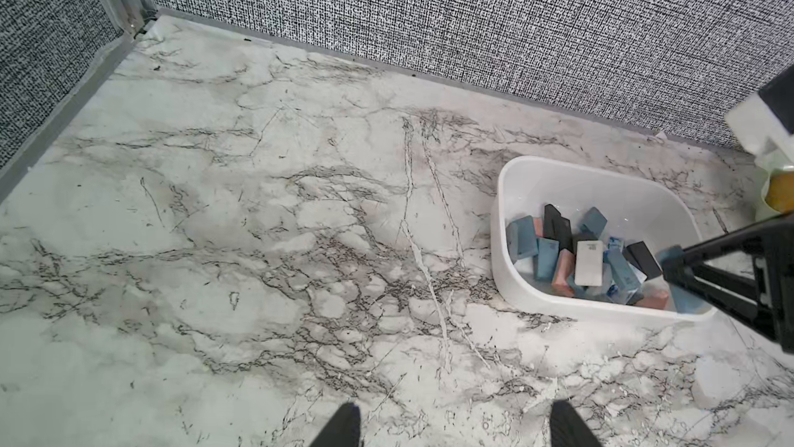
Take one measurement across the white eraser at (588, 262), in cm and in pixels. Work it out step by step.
True size ≈ 4.4 cm
Edges: (587, 285), (590, 240)
Apparent size = √((590 - 587)² + (285 - 240)²) = 45 px
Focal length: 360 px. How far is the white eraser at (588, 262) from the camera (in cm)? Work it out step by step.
Depth = focal length · true size / apparent size = 360 · 4.4 / 45 = 35.2 cm
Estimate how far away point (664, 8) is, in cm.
48.4
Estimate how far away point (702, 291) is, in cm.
23.5
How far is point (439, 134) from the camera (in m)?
0.473
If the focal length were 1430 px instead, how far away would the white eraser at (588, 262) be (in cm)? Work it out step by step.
Depth = focal length · true size / apparent size = 1430 · 4.4 / 45 = 139.8 cm
